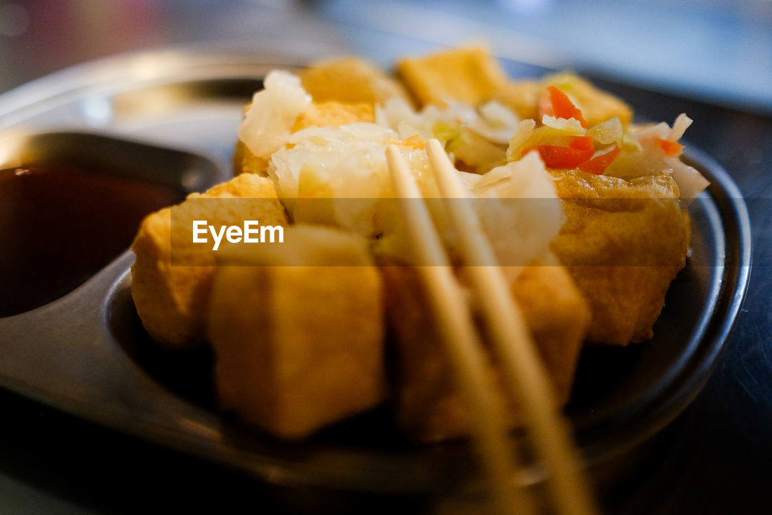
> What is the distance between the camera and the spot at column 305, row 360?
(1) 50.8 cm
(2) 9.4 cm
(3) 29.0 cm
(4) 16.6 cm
4
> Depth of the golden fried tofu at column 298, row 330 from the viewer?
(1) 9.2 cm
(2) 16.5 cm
2
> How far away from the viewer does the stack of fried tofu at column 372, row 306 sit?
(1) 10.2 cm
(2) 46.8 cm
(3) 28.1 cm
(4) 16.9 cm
4
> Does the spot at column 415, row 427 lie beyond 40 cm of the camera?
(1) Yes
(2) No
2
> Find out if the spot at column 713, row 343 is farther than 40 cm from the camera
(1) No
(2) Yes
1
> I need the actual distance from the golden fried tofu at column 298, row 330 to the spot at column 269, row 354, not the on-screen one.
0.7 cm
